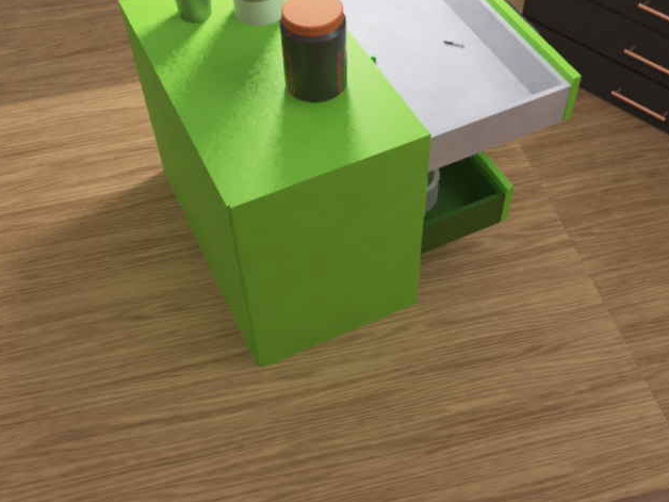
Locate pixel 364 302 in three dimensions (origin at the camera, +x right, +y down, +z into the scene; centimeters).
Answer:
(4.6, 7.7, 126.4)

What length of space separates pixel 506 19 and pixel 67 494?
913 millimetres

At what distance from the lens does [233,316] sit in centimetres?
132.2

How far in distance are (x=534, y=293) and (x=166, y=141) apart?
629mm

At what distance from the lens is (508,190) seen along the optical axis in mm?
1244

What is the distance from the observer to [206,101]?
1.09 m

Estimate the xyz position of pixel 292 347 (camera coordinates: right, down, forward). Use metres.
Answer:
(-0.064, 0.146, 1.268)

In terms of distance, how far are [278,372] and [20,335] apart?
0.42m

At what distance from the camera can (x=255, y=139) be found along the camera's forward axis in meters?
1.04

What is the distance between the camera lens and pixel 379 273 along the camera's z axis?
1.22m

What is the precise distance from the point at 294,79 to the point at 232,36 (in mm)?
169

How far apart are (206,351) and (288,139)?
41.0 centimetres

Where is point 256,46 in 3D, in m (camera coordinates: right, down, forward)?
(-0.108, -0.283, 1.155)

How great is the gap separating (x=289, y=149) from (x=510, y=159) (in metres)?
0.62

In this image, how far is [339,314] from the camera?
1.26 meters

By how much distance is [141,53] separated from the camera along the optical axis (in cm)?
120.9

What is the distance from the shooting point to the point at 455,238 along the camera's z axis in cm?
128.0

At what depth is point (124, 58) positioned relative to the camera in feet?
8.95
